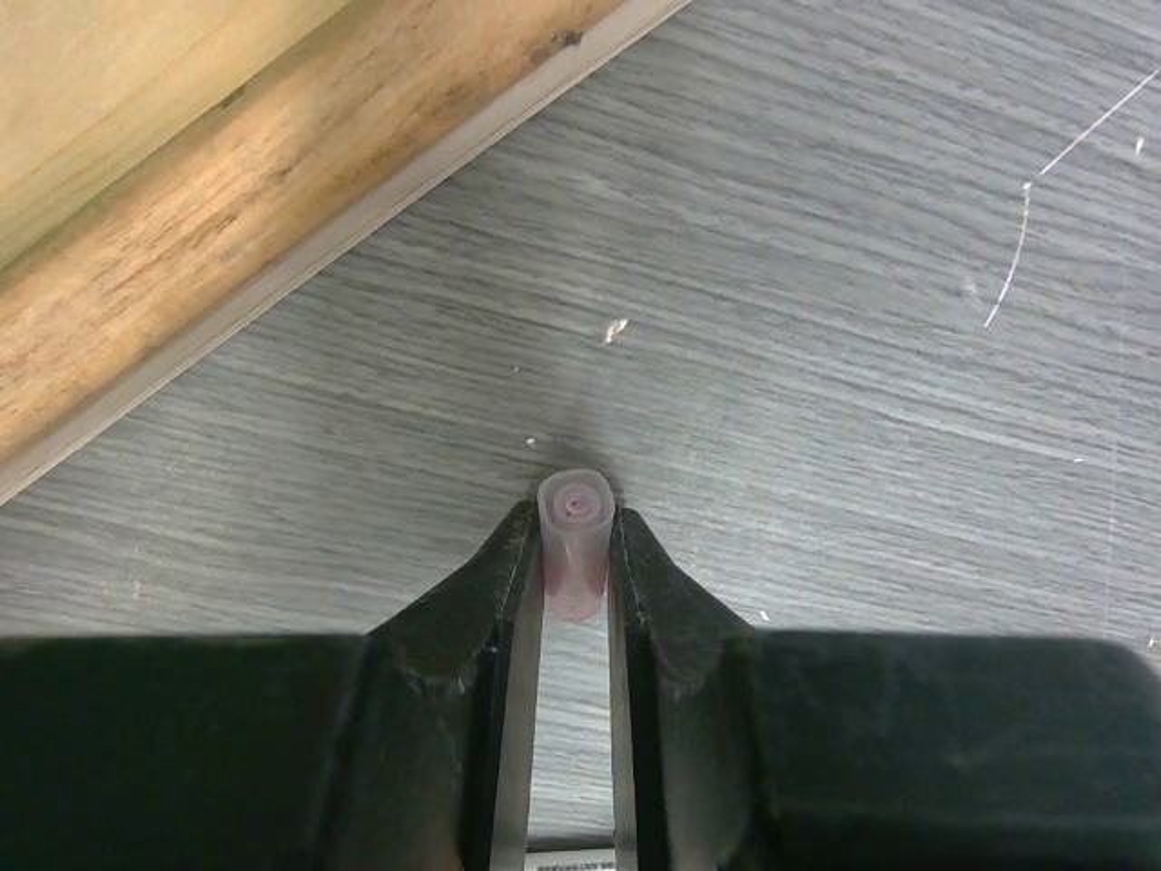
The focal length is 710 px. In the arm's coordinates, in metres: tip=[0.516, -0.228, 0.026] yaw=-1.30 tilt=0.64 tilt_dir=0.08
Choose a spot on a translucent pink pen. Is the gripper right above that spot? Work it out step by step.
Translucent pink pen: pixel (574, 498)
Where the gripper would land: (570, 518)
Gap right in the image ≈ 0.000 m
Gap up in the image ≈ 0.008 m
Image right, in the arm's axes = (cos(yaw), sin(yaw)) = (cos(-1.30), sin(-1.30)) = (0.267, -0.964)
Image up, in the arm's axes = (-sin(yaw), cos(yaw)) = (0.964, 0.267)
Move = gap right × image right + gap up × image up = 0.000 × (0.267, -0.964) + 0.008 × (0.964, 0.267) = (0.008, 0.002) m
Target = tip + move = (0.516, -0.228) + (0.008, 0.002) = (0.524, -0.226) m
Length of the move = √(0.008² + 0.002²) = 0.008 m
Lined up (within 0.02 m)? 0.008 < 0.02, so yes
